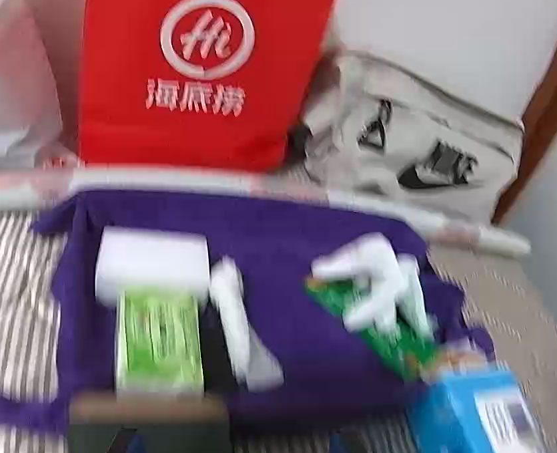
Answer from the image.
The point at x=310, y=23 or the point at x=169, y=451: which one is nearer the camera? point at x=169, y=451
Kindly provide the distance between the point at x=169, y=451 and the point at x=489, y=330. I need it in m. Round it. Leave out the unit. 0.39
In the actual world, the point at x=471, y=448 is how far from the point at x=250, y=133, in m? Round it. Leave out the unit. 0.36
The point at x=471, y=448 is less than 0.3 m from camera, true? Yes.
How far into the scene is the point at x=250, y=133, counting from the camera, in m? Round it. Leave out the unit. 0.43
